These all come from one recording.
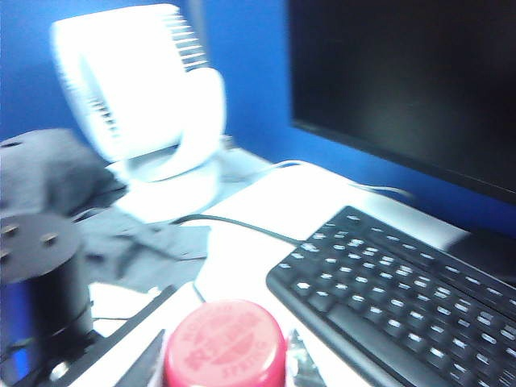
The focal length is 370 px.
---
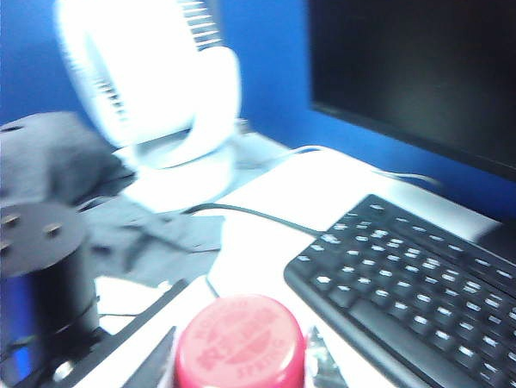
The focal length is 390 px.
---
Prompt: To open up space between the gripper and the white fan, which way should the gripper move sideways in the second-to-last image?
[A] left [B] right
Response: [B]

